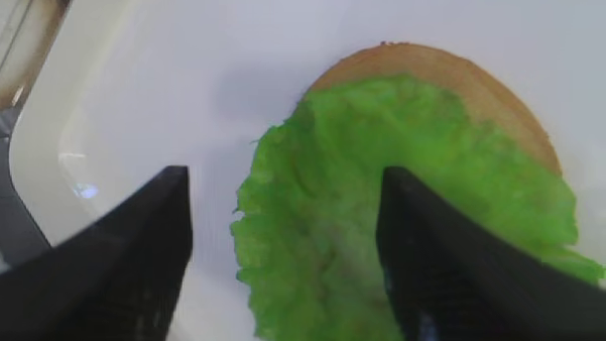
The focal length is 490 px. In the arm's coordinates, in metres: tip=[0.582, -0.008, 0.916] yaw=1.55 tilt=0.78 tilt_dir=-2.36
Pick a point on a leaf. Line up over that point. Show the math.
Leaf: pixel (346, 188)
Spot straight below the gripper: (373, 193)
Gap right in the image: about -0.010 m
Gap up in the image: about 0.002 m
Image right, in the arm's axes = (cos(yaw), sin(yaw)) = (cos(1.55), sin(1.55)) = (0.021, 1.000)
Image up, in the arm's axes = (-sin(yaw), cos(yaw)) = (-1.000, 0.021)
Move = gap right * image right + gap up * image up = -0.010 * (0.021, 1.000) + 0.002 * (-1.000, 0.021) = (-0.002, -0.010) m
New position = tip + move = (0.582, -0.008) + (-0.002, -0.010) = (0.580, -0.018) m
Distance to move = sqrt((-0.002)^2 + (-0.010)^2) = 0.010 m
Lined up to begin with (within 0.02 m)? 0.010 < 0.02, so yes
